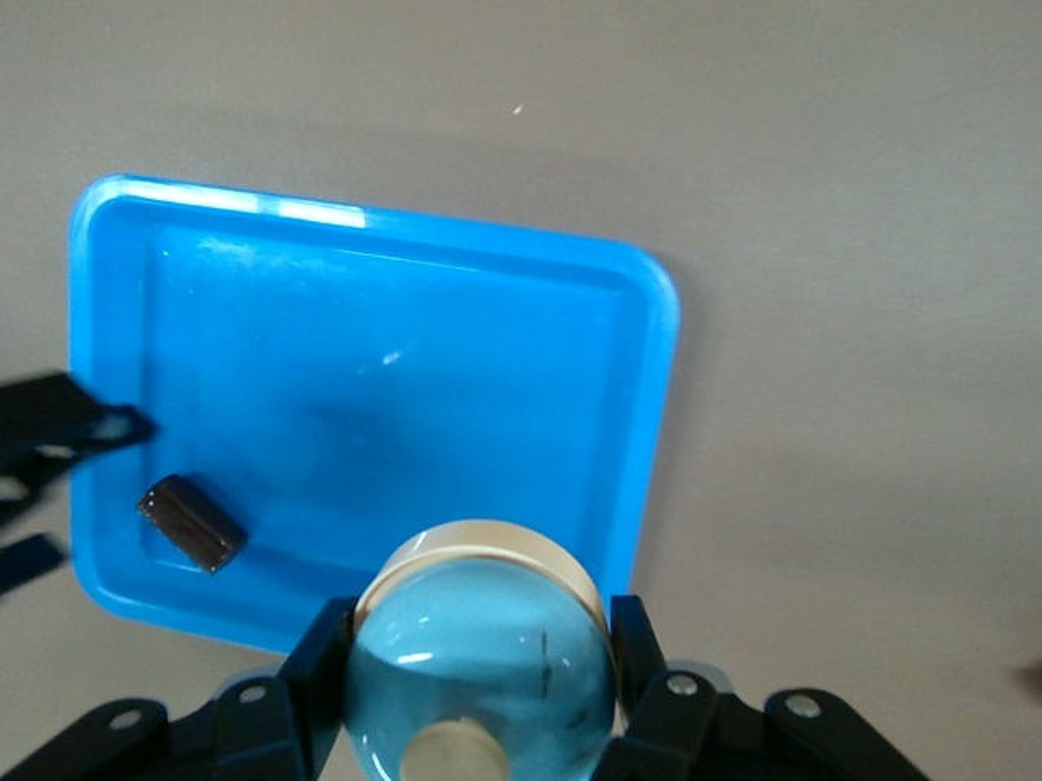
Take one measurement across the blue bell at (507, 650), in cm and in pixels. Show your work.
Physical size ≈ 5.5 cm
Edge pixels: (350, 650), (611, 650)
Apparent size = 611 - 350 = 261 px
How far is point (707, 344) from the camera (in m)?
0.338
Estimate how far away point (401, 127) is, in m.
0.337
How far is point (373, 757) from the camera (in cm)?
12.4
